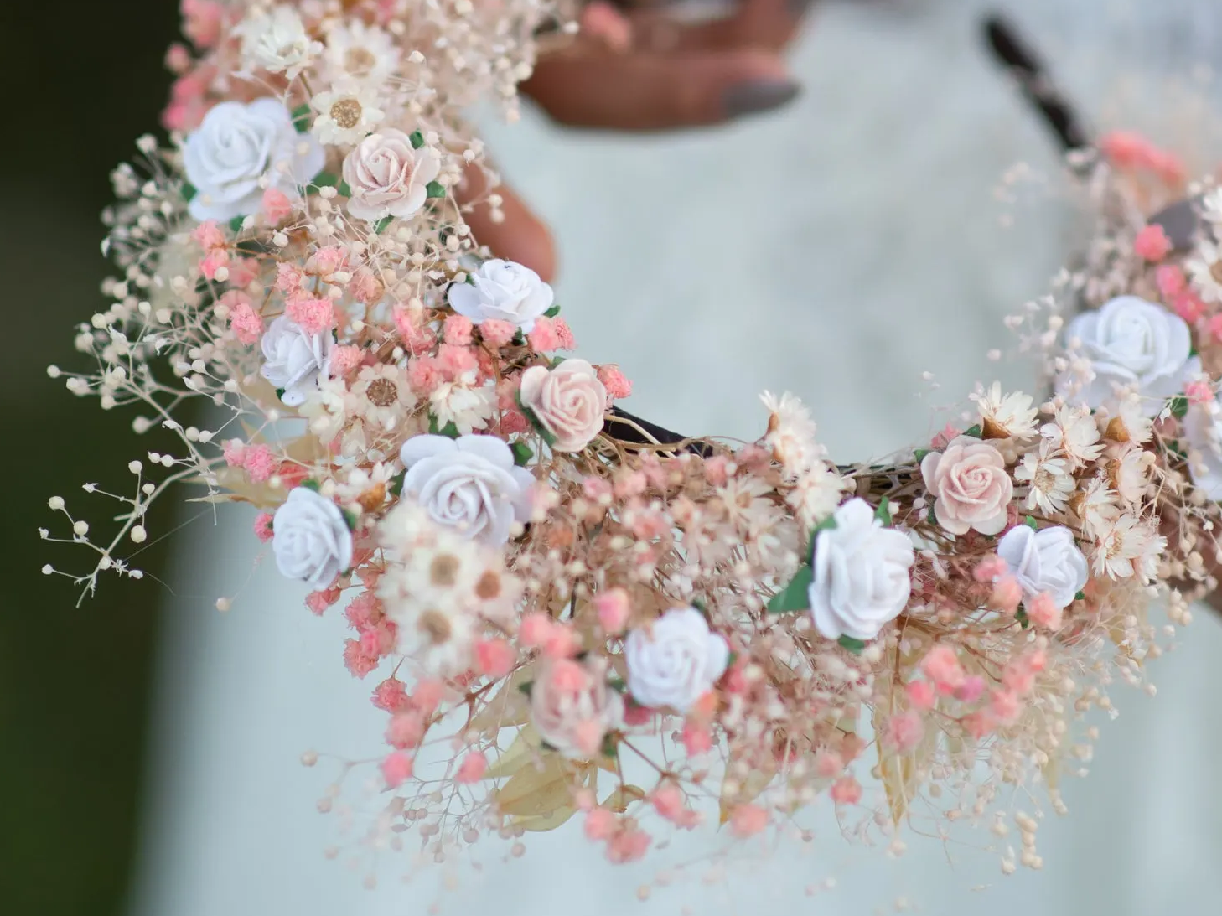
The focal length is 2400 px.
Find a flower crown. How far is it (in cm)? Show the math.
Location: (598, 511)
Opposite edges: (123, 186), (1162, 643)
Span in pixels = √((1162 - 123)² + (643 - 186)²) = 1135 px
Actual span ≈ 18.0 cm
Depth = focal length × actual span / span in pixels = 2400 × 18.0 / 1135 = 38.1 cm
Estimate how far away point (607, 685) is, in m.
0.366
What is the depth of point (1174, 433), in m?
0.394
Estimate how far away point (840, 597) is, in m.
0.363
